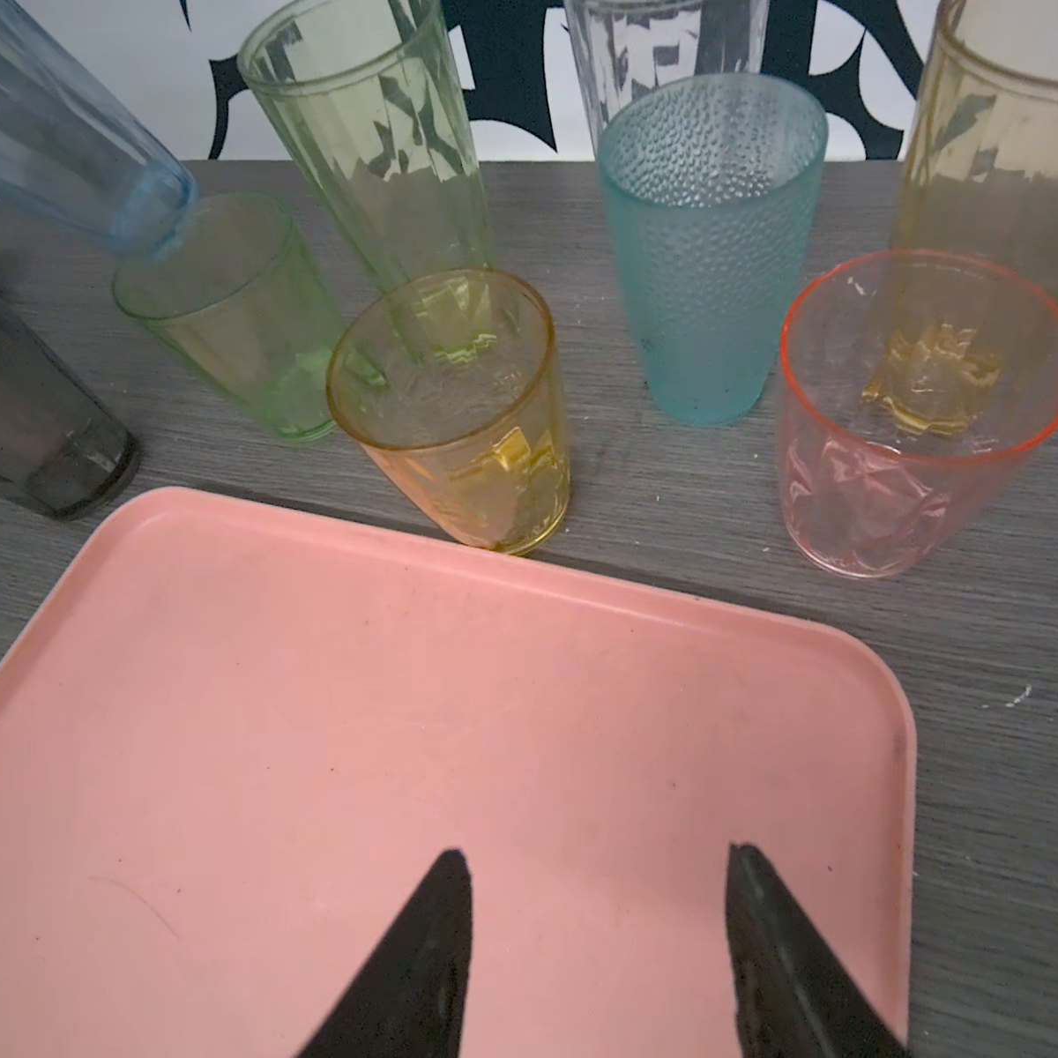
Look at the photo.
Input: If the arm on the image's left takes whichever of the two is further left, which does it take, the dimpled teal tumbler seen at x=711, y=156 or the short pink tumbler seen at x=881, y=494?
Output: the dimpled teal tumbler
Input: Turn the picture a full 360 degrees. Is the dimpled teal tumbler seen at x=711, y=156 now to the right or left of the short pink tumbler seen at x=881, y=494?
Output: left
